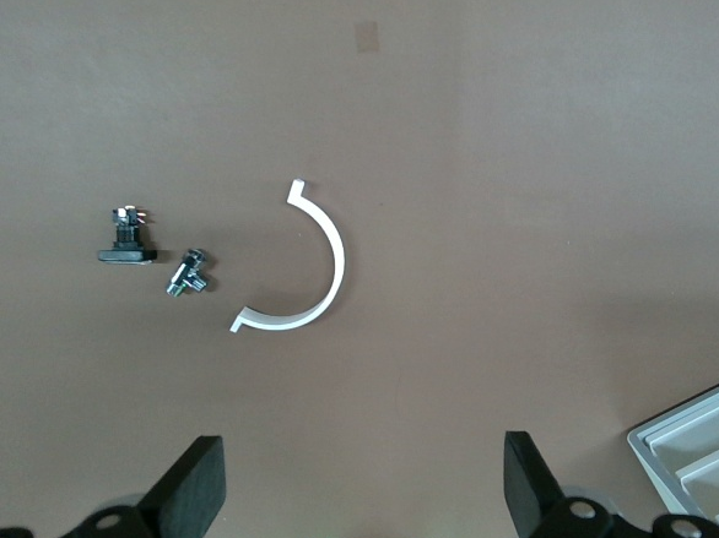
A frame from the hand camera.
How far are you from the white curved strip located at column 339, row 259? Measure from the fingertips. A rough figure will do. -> 15 in.
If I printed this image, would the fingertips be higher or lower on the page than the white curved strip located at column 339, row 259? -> Lower.
